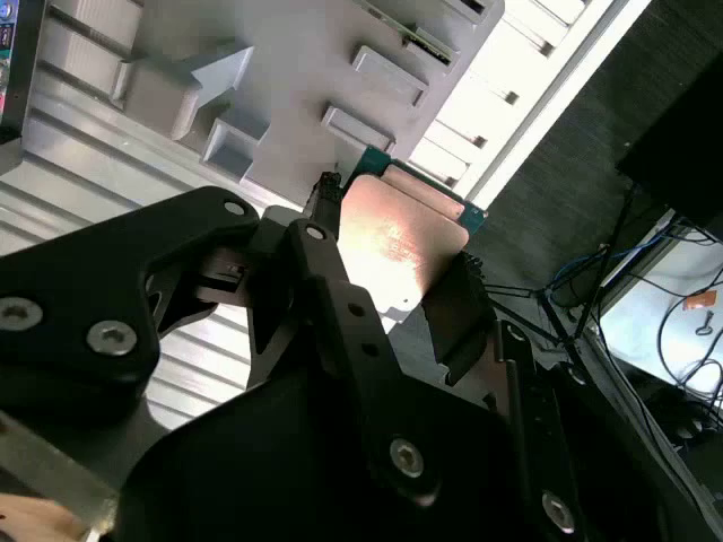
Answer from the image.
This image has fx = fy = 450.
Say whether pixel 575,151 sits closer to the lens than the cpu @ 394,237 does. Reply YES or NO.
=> NO
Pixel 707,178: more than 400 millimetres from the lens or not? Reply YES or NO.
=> YES
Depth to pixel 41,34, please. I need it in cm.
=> Somewhere near 17.8 centimetres.
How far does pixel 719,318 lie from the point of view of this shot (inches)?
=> It's about 42.5 inches away.
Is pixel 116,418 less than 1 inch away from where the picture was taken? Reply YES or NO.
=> NO
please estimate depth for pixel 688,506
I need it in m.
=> Depth: 0.083 metres.
